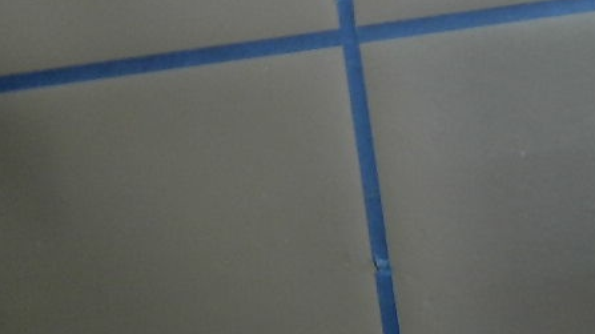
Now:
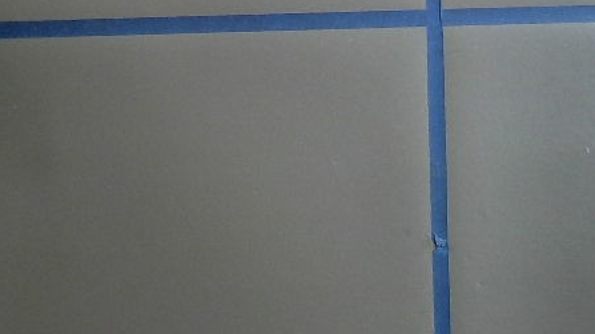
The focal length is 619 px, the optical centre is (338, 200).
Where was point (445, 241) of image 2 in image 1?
[386, 262]
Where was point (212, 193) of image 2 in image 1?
[143, 239]
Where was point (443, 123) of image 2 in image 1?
[371, 142]
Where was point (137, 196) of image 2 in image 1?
[68, 250]
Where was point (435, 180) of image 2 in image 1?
[369, 201]
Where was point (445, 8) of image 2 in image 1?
[359, 25]
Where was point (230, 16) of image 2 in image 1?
[142, 58]
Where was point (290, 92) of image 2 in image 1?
[211, 128]
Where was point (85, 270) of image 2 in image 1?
[24, 331]
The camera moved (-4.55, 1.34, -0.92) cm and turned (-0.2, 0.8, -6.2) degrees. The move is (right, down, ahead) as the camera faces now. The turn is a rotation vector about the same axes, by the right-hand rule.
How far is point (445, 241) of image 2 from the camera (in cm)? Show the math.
Same point in image 1: (386, 262)
Lens distortion: small
Corrected for the turn = (386, 262) rotated by (0.2, -0.8, 6.2) degrees = (370, 264)
Parallax in x = 370 - 445 = -75 px
Pixels from centre = 370 - 338 = 32 px
Depth = (focal length * move right - pixels from centre * move ahead) / parallax = (619 * (-4.55) - 32 * (-0.92)) / (-75) = (-2816.45 - (-29.44)) / (-75) = -2787.01 / (-75) = 37.2 cm
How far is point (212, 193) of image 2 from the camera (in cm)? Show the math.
Same point in image 1: (143, 239)
Lens distortion: small
Corrected for the turn = (143, 239) rotated by (0.2, -0.8, 6.2) degrees = (131, 215)
Parallax in x = 131 - 212 = -81 px
Pixels from centre = 131 - 338 = -207 px
Depth = (focal length * move right - pixels from centre * move ahead) / parallax = (619 * (-4.55) - (-207) * (-0.92)) / (-81) = (-2816.45 - 190.44) / (-81) = -3006.89 / (-81) = 37.1 cm
